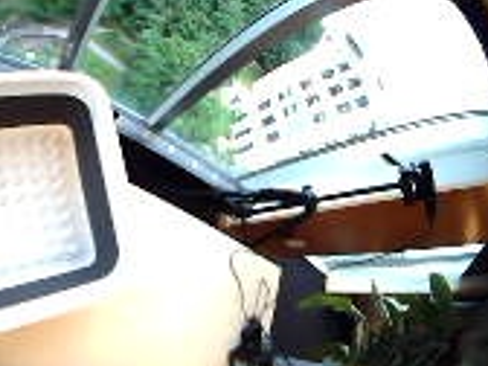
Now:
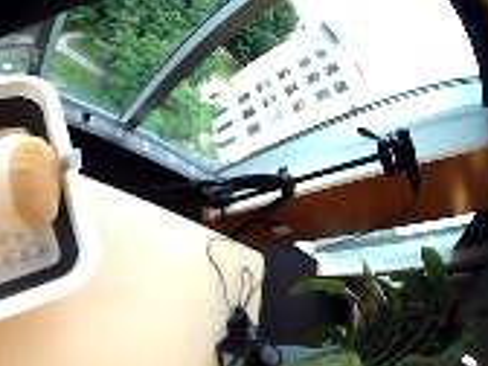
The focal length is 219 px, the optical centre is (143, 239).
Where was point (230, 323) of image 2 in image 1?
[245, 333]
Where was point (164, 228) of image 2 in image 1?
[190, 235]
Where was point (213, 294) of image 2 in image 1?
[231, 304]
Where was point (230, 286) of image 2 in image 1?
[248, 296]
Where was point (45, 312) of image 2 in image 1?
[76, 311]
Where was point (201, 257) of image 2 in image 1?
[224, 266]
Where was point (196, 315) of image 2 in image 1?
[213, 322]
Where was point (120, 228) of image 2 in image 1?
[150, 232]
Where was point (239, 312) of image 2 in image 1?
[254, 322]
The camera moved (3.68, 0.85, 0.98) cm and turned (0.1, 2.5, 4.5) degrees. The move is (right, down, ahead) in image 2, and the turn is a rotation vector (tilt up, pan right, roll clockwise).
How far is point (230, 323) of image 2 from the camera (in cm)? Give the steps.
In image 1: (245, 333)
Lens distortion: too large to triangulate
Depth ≈ 49.7 cm
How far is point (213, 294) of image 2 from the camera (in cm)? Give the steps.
In image 1: (231, 304)
Lens distortion: too large to triangulate
Depth ≈ 49.3 cm
